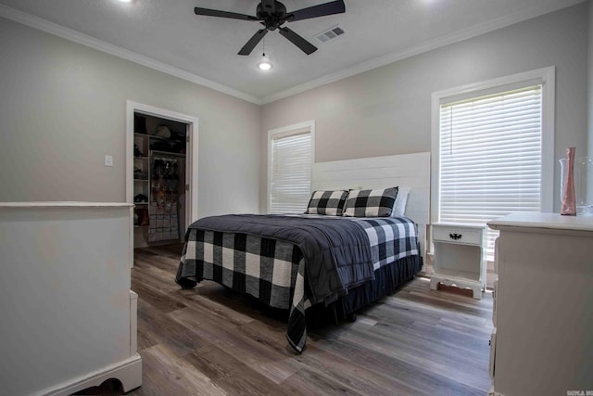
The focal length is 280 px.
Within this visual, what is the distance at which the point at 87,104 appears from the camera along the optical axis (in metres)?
3.15

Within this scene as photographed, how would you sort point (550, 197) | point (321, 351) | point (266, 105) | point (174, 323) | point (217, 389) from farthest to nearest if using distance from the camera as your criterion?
point (266, 105) → point (550, 197) → point (174, 323) → point (321, 351) → point (217, 389)

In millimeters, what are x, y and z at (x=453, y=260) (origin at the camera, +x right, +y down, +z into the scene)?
(1656, 655, 2902)

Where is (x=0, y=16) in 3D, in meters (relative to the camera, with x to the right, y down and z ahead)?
(-2.83, -1.73, 2.63)

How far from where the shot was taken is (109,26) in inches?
115

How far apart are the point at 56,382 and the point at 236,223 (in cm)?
136

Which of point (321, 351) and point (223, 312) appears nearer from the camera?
point (321, 351)

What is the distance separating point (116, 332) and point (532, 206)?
3.35 meters

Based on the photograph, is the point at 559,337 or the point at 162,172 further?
the point at 162,172

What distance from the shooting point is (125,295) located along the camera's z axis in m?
1.21

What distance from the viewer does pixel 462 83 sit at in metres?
2.96

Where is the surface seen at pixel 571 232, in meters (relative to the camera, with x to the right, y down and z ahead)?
(0.86, 0.11, 0.87)

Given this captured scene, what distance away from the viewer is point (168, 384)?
127 centimetres

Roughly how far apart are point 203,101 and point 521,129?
4.05m

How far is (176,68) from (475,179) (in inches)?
160

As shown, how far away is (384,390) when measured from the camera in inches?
48.6

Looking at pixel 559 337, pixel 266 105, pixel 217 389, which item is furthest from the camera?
pixel 266 105

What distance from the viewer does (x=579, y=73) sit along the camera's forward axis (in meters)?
2.37

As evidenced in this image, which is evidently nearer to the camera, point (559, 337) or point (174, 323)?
point (559, 337)

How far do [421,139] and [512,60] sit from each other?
1.07 meters

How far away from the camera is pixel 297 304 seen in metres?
1.59

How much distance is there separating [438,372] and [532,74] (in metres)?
2.78

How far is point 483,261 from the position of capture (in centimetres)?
250
